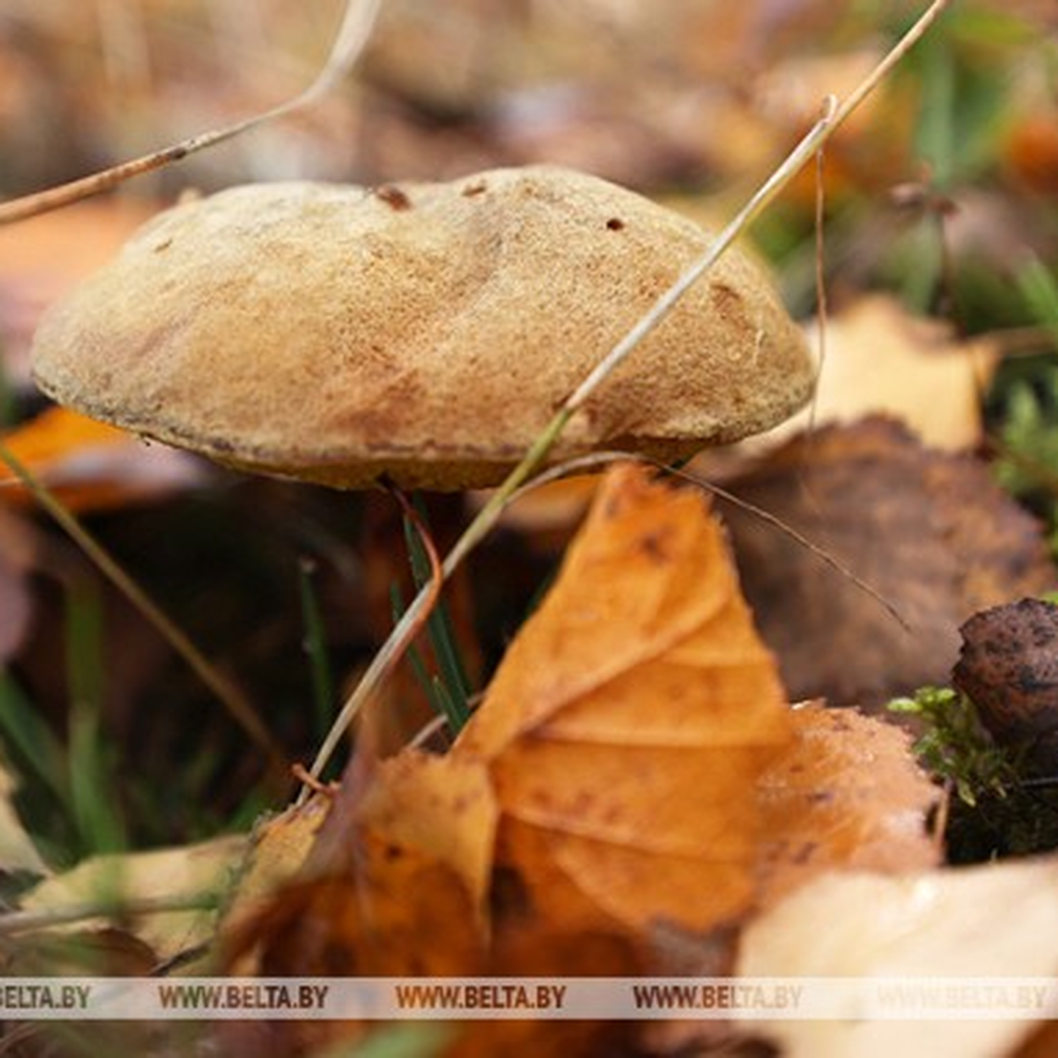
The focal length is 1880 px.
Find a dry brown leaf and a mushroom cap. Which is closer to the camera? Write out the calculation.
Dry brown leaf: pixel (632, 724), depth ≈ 15.7 cm
Mushroom cap: pixel (422, 328), depth ≈ 17.9 cm
Depths: 15.7 < 17.9
Answer: dry brown leaf
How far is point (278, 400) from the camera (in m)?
0.175
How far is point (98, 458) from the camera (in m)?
0.271
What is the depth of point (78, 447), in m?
0.270
